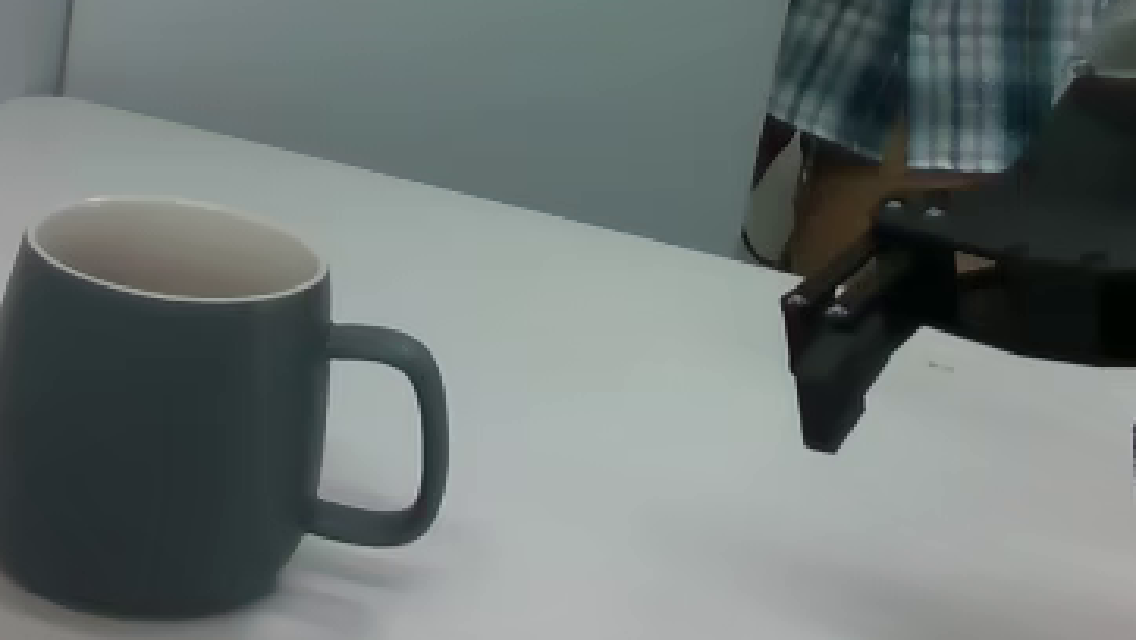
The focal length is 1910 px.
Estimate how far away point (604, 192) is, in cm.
99.8
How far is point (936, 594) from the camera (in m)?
0.563
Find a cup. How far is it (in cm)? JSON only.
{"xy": [145, 465], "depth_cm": 47.4}
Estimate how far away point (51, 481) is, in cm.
47.8
